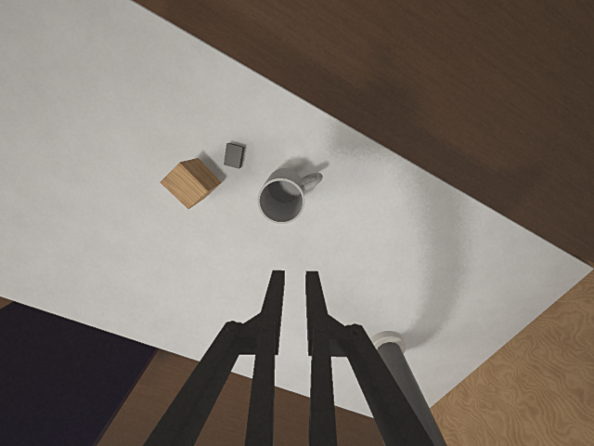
farther target (the block seen at column 234, row 155, the spot at pixel column 26, row 295) = spot at pixel column 26, row 295
the spot at pixel column 531, row 67 vs the mug seen at column 285, row 195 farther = spot at pixel column 531, row 67
further back: the spot at pixel column 523, row 165 or the spot at pixel column 159, row 59 = spot at pixel column 523, row 165
nearer to lens (the spot at pixel column 152, row 116 / the spot at pixel column 441, row 89) = spot at pixel column 152, row 116
Euclidean distance the spot at pixel column 159, row 59 to the mug seen at column 285, row 195 (centimeters) = 29.1
the spot at pixel column 126, row 390 distance to camera (centimeters) = 111.3
Euclidean distance the block seen at column 234, row 155 to the spot at pixel column 531, row 67 (centimeters) = 165.0
